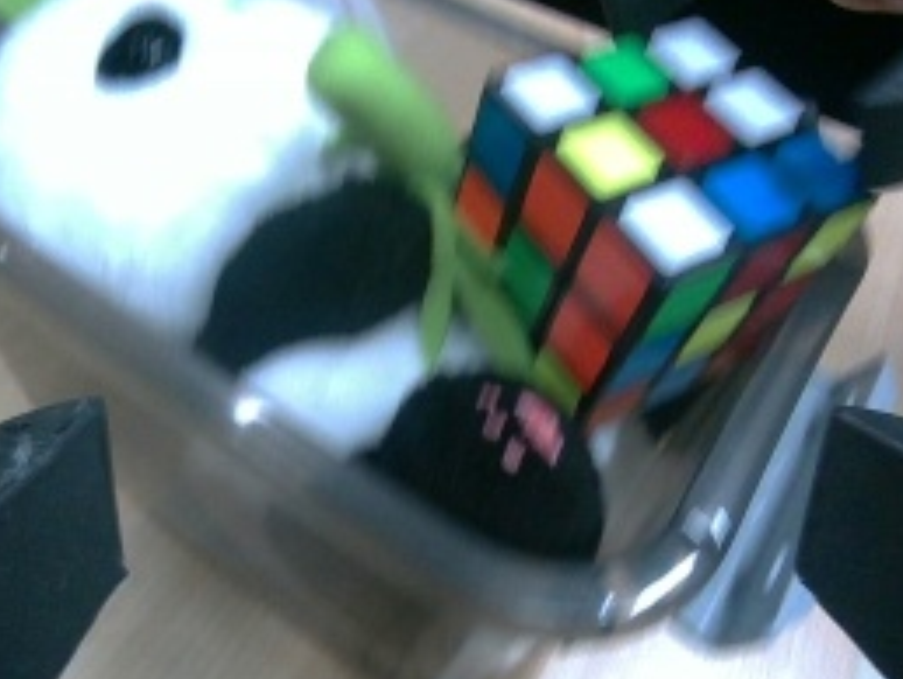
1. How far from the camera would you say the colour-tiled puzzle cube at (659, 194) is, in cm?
Close to 14.4 cm.
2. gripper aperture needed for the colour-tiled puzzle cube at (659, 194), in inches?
Probably around 2.8 in.
